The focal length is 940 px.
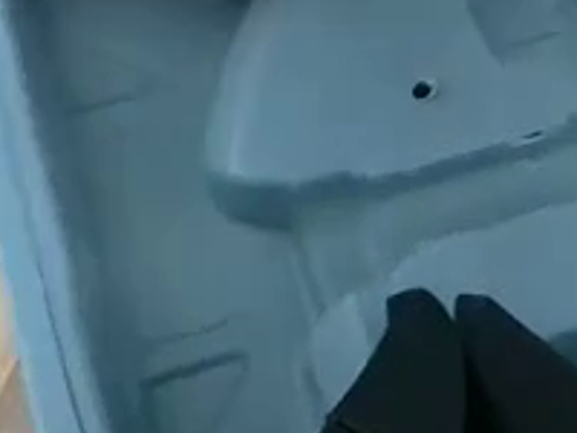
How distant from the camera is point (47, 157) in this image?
125 millimetres

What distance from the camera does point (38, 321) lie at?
0.356ft

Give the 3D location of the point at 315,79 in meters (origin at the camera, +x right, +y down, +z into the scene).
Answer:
(0.004, -0.019, 0.127)

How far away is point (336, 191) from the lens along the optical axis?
0.406 ft

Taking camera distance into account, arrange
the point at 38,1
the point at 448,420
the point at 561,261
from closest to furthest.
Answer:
the point at 448,420, the point at 561,261, the point at 38,1

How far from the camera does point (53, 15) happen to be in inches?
5.40

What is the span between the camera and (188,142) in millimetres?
130

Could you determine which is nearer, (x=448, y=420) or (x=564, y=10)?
(x=448, y=420)

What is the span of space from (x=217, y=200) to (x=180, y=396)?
2.6cm

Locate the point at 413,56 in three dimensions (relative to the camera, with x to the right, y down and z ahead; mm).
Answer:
(18, -22, 129)

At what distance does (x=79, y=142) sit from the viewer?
0.130 meters

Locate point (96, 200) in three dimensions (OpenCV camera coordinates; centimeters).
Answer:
(-2.5, -0.2, 12.6)

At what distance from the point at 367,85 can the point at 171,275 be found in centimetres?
3.6

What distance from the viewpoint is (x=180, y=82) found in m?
0.133

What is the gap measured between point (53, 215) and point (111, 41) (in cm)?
3.2

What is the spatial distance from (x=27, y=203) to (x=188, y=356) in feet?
0.089

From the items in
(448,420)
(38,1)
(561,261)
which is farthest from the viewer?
(38,1)

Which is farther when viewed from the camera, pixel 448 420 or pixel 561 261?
pixel 561 261

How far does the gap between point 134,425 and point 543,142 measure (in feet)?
0.214

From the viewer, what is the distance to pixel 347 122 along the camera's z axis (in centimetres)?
12.5

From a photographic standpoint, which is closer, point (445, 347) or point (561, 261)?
point (445, 347)

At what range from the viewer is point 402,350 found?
0.091 meters
